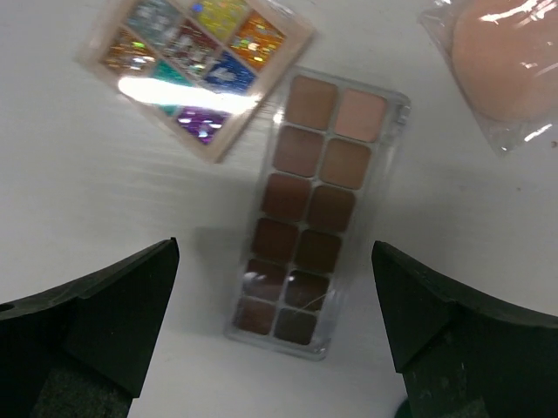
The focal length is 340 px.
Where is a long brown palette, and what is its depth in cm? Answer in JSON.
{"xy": [309, 252], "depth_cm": 16.4}
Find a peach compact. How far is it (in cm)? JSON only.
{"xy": [510, 65], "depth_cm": 13.5}
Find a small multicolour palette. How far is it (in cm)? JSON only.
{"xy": [196, 74], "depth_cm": 14.7}
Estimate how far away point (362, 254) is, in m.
0.16
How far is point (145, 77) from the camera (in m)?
0.15
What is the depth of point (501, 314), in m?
0.07
